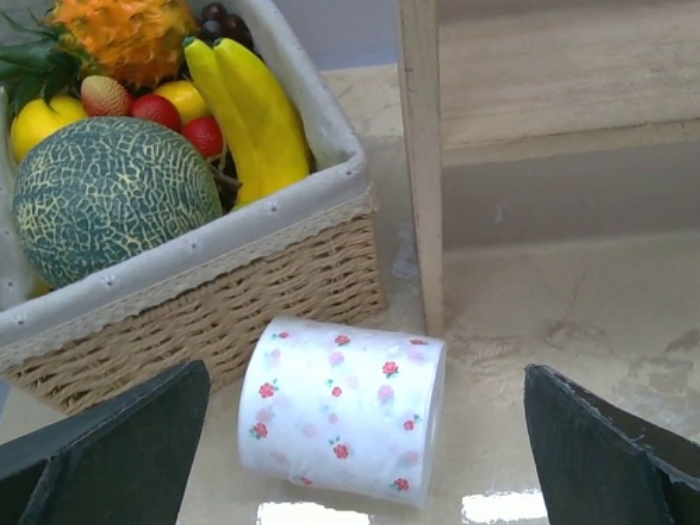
the spot at pixel (100, 500) camera range = 3.7 inches
depth to the spot at pixel (622, 226) = 18.7 inches
the spot at pixel (569, 52) distance to camera = 11.5 inches
the spot at pixel (223, 275) compared to the spot at pixel (364, 81), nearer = the spot at pixel (223, 275)
range delta the spot at pixel (520, 254) minus the spot at pixel (272, 391) = 5.7 inches
the spot at pixel (520, 254) / the spot at pixel (223, 275) distance = 10.3 inches
measured distance the spot at pixel (272, 391) to the spot at pixel (364, 81) = 16.4 inches
